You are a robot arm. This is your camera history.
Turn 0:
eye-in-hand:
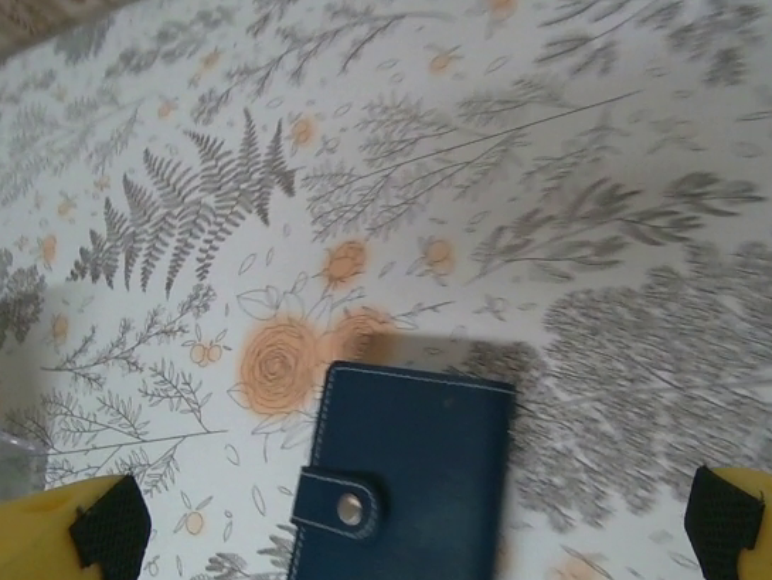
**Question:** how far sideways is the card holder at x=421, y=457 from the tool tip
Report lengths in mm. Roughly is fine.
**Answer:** right by 3

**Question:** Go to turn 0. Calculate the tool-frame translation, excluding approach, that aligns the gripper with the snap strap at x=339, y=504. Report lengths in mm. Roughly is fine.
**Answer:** left by 27, down by 83

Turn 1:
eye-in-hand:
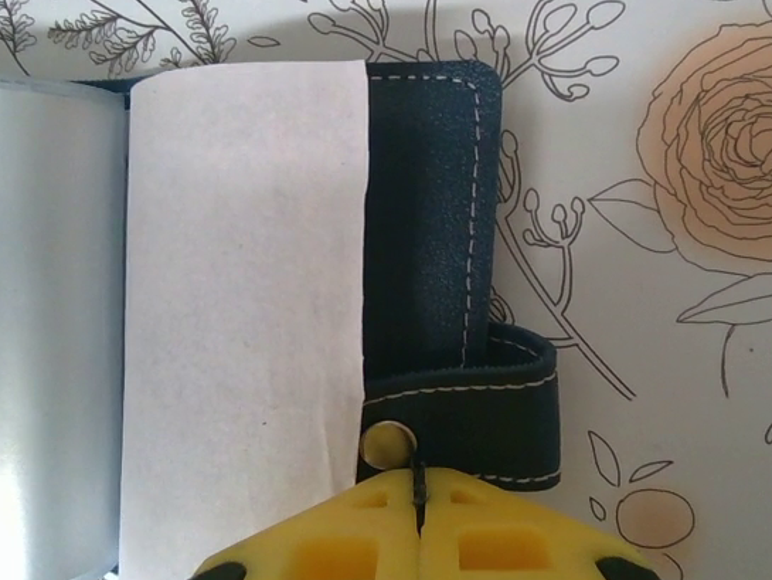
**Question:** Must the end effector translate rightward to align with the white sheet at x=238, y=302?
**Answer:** No

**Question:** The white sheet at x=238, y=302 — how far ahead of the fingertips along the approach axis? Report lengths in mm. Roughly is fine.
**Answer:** 6

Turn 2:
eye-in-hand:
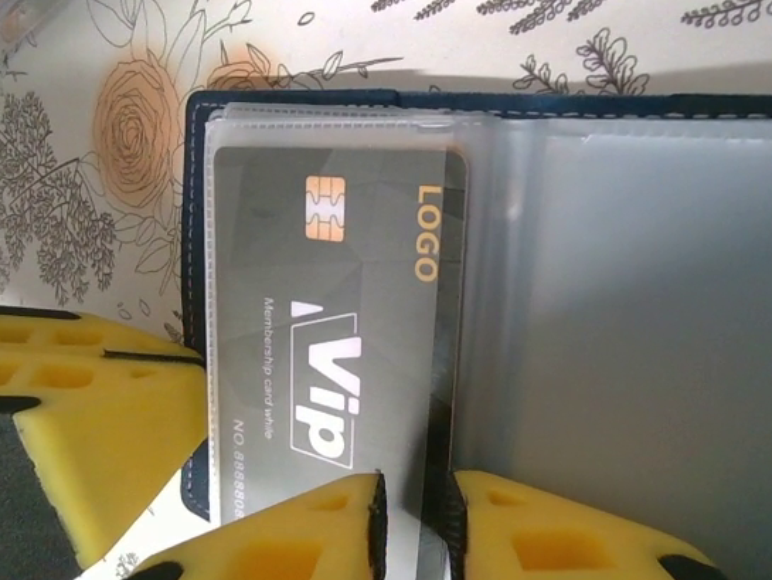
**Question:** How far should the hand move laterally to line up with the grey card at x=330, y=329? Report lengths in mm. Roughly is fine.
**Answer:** left by 16

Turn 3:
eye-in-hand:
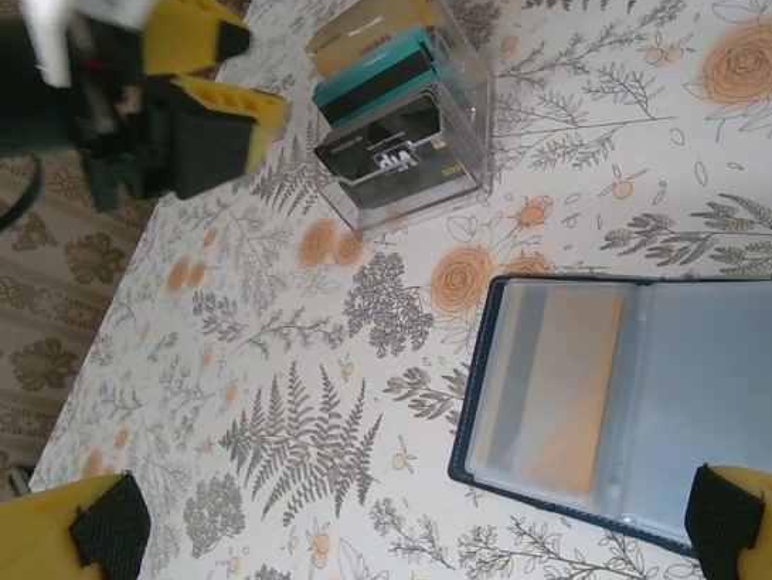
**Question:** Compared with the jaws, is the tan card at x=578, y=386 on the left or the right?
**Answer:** right

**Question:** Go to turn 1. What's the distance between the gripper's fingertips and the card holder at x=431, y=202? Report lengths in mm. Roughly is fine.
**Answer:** 49

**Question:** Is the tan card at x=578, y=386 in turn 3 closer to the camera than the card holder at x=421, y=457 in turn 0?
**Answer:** No

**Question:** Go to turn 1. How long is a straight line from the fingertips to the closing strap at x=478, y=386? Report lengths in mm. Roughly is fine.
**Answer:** 25

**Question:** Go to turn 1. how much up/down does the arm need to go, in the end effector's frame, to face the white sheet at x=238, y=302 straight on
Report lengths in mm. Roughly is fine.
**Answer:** up by 34

